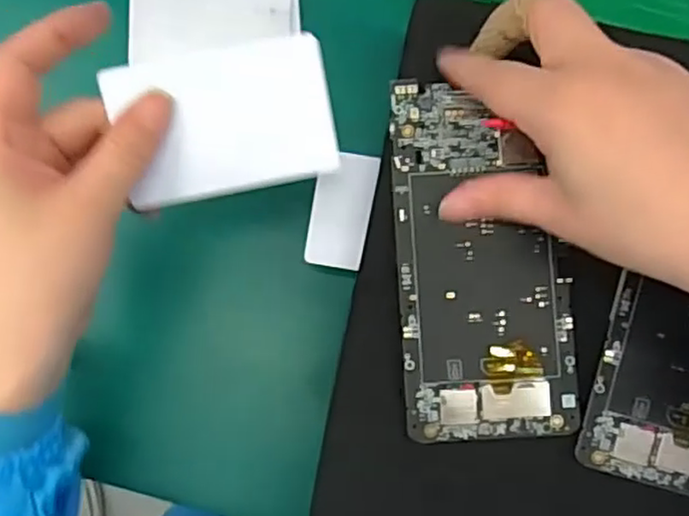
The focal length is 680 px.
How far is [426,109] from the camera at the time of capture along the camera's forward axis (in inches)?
11.81

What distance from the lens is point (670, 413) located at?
28.9cm

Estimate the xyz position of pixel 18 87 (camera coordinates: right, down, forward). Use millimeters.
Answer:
(-115, -60, 240)

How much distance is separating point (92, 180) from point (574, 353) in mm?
207

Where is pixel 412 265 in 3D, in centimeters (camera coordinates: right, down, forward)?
(3.0, 0.3, 29.6)

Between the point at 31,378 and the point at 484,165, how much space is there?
0.201 meters

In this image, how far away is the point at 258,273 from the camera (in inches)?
19.98

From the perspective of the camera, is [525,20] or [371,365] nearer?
[525,20]

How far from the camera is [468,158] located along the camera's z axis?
0.297 meters

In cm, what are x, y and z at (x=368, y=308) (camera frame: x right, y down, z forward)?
(1.0, 2.3, 30.2)

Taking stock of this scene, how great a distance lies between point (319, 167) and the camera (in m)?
0.283

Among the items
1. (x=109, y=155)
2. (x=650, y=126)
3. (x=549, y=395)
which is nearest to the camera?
(x=650, y=126)

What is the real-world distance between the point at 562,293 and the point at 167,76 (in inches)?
7.53

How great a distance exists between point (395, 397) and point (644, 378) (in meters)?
0.107

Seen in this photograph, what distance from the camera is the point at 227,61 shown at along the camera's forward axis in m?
0.288

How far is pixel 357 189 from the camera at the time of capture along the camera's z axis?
31.2cm

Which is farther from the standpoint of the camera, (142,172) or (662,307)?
(662,307)

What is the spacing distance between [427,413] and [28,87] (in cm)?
20.2

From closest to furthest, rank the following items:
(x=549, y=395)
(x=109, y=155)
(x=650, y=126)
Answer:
(x=650, y=126)
(x=109, y=155)
(x=549, y=395)

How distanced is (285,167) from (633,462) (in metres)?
0.193

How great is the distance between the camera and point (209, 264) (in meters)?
0.492

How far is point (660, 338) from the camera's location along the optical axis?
0.292 m

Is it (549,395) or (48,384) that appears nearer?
(48,384)
